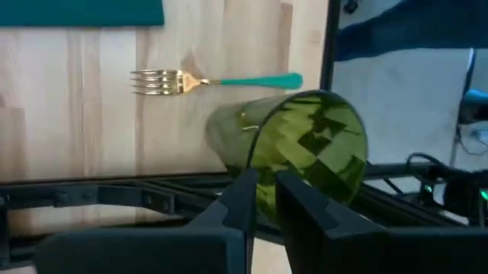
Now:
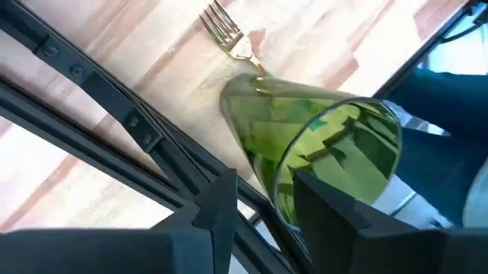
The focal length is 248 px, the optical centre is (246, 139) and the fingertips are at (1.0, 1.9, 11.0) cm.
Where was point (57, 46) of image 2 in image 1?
[64, 191]
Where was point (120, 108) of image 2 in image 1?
[133, 198]
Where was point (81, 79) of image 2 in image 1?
[95, 199]
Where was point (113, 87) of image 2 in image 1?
[118, 186]
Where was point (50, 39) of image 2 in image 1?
[56, 190]
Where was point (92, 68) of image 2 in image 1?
[95, 185]
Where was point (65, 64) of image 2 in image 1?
[78, 197]
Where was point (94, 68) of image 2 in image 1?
[96, 184]
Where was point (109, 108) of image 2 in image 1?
[127, 203]
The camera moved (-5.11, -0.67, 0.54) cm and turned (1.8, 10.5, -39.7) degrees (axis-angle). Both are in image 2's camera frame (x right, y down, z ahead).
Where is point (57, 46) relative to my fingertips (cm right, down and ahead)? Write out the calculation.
Same point in image 1: (64, 191)
Lens distortion: small
Without the rotation = (64, 191) rotated by (-1.8, -10.5, 39.7) degrees = (-6, 40)
Parallax in x = -6 - 57 = -63 px
Pixels from centre = -6 - 246 = -252 px
Depth = (focal length * move right - pixels from centre * move ahead) / parallax = (248 * (-5.11) - (-252) * 0.54) / (-63) = (-1267.28 - (-136.08)) / (-63) = -1131.2 / (-63) = 18.0 cm
Right of the camera ~ -13.9 cm
Down from the camera ~ -6.8 cm
From the fingertips = (right, down, depth) - fingertips = (-13.9, -6.8, 18.0) - (1.0, 1.9, 11.0) = (-14.9, -8.7, 7.0) cm
Between the fingers? no
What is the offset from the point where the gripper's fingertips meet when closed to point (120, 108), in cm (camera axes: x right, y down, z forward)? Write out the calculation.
Same point in image 1: (133, 198)
Lens distortion: small
Without the rotation = (133, 198) rotated by (-1.8, -10.5, 39.7) degrees = (59, 100)
Parallax in x = 59 - 120 = -61 px
Pixels from centre = 59 - 246 = -187 px
Depth = (focal length * move right - pixels from centre * move ahead) / parallax = (248 * (-5.11) - (-187) * 0.54) / (-61) = (-1267.28 - (-100.98)) / (-61) = -1166.3 / (-61) = 19.1 cm
Right of the camera = (x - centre x) * depth / focal length = (120 - 246) * 19.1 / 248 = -9.7 cm
Down from the camera = (y - centre y) * depth / focal length = (108 - 139) * 19.1 / 248 = -2.4 cm
From the fingertips = (right, down, depth) - fingertips = (-9.7, -2.4, 19.1) - (1.0, 1.9, 11.0) = (-10.7, -4.3, 8.1) cm
Between the fingers? no
